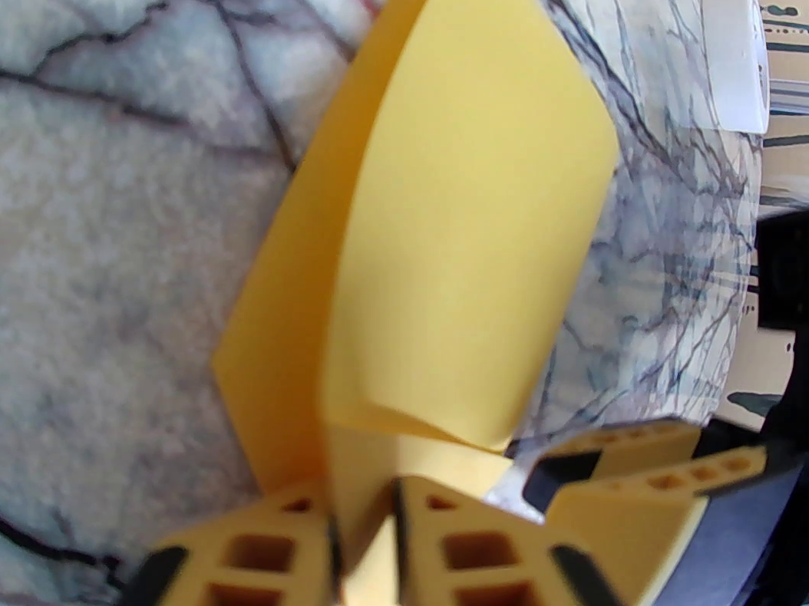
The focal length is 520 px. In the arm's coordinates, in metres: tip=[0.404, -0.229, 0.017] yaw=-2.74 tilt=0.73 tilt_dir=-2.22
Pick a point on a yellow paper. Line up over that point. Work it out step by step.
Yellow paper: pixel (482, 184)
Going straight down, the gripper lands at: (339, 476)
Gap right in the image ≈ 0.040 m
Gap up in the image ≈ 0.056 m
Image right, in the arm's axes = (cos(yaw), sin(yaw)) = (cos(-2.74), sin(-2.74)) = (-0.920, -0.391)
Image up, in the arm's axes = (-sin(yaw), cos(yaw)) = (0.391, -0.920)
Move = gap right × image right + gap up × image up = 0.040 × (-0.920, -0.391) + 0.056 × (0.391, -0.920) = (-0.015, -0.067) m
New position = tip + move = (0.404, -0.229) + (-0.015, -0.067) = (0.389, -0.296) m
Length of the move = √((-0.015)² + (-0.067)²) = 0.069 m
Already lined up (within 0.02 m)? 0.069 ≥ 0.02, so no
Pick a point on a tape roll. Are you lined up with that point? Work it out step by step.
Tape roll: pixel (731, 10)
Going straight down, the gripper lands at: (339, 476)
Gap right in the image ≈ 0.288 m
Gap up in the image ≈ 0.176 m
Image right, in the arm's axes = (cos(yaw), sin(yaw)) = (cos(-2.74), sin(-2.74)) = (-0.920, -0.391)
Image up, in the arm's axes = (-sin(yaw), cos(yaw)) = (0.391, -0.920)
Move = gap right × image right + gap up × image up = 0.288 × (-0.920, -0.391) + 0.176 × (0.391, -0.920) = (-0.196, -0.275) m
New position = tip + move = (0.404, -0.229) + (-0.196, -0.275) = (0.208, -0.504) m
Length of the move = √((-0.196)² + (-0.275)²) = 0.338 m
Lined up (within 0.02 m)? 0.338 ≥ 0.02, so no
